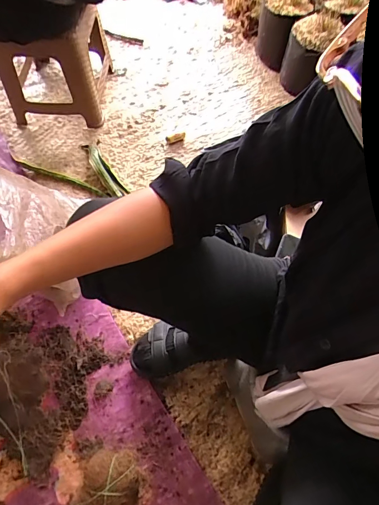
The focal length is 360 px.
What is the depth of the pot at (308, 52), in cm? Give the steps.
Opposite edges: (328, 13), (284, 90)
Real size ≈ 24.9 cm
Size in pixels = √((328 − 284)² + (90 − 13)²) = 89 px
Depth = focal length × real size / size in pixels = 360 × 24.9 / 89 = 100.7 cm
